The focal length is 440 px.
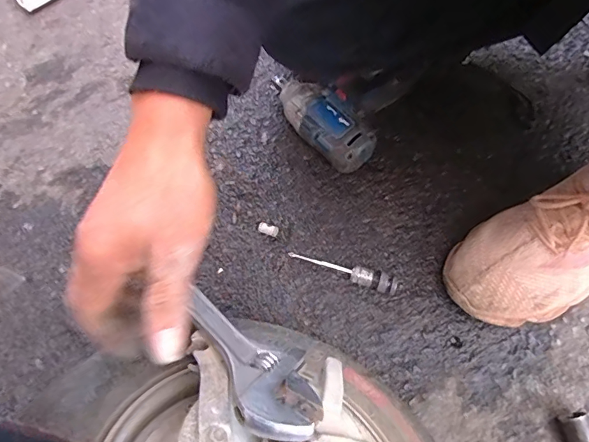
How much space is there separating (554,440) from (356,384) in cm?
22.3

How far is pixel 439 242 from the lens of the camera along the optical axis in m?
0.505

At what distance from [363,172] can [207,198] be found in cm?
30.5

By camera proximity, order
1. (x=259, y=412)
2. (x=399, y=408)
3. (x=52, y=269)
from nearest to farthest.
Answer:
(x=259, y=412), (x=399, y=408), (x=52, y=269)

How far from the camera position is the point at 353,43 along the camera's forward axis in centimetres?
40.7

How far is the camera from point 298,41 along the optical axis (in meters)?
0.409

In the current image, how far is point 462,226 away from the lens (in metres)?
0.509

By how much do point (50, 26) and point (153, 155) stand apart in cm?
51.0

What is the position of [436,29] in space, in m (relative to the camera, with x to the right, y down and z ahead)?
(0.139, -0.188, 0.427)

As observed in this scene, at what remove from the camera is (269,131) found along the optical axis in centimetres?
55.9

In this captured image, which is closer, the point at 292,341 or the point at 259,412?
the point at 259,412

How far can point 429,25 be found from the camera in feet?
1.373

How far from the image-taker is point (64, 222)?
0.535m

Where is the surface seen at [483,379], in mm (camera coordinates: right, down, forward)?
(200, 167, 461)

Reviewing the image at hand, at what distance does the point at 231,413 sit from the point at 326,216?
28.3 cm

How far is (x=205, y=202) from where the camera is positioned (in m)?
0.265

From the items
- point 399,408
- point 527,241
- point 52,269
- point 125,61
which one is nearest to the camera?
point 399,408

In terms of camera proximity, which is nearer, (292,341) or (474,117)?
(292,341)

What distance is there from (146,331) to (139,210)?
0.072 m

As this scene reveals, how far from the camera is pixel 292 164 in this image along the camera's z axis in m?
0.544

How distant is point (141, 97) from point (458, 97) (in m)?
0.435

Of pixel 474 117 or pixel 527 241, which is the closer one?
pixel 527 241

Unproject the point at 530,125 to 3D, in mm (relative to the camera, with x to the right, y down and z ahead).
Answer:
(295, -119, 543)
